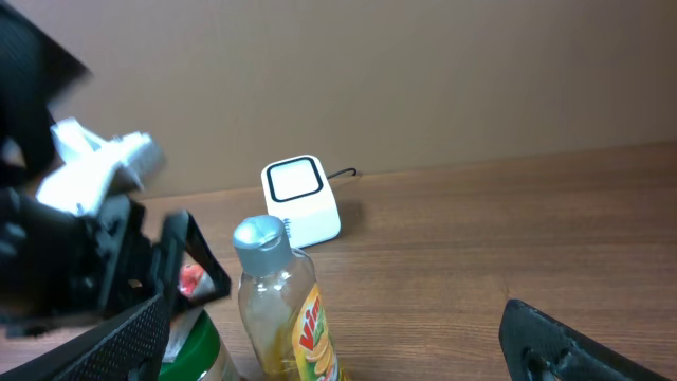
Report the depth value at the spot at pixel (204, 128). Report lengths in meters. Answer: 0.646 m
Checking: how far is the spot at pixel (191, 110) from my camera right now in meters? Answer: 0.631 m
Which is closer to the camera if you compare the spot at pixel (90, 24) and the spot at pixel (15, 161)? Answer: The spot at pixel (15, 161)
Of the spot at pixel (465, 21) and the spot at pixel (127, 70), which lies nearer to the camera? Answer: The spot at pixel (465, 21)
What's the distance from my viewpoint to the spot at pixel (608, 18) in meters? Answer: 0.453 m
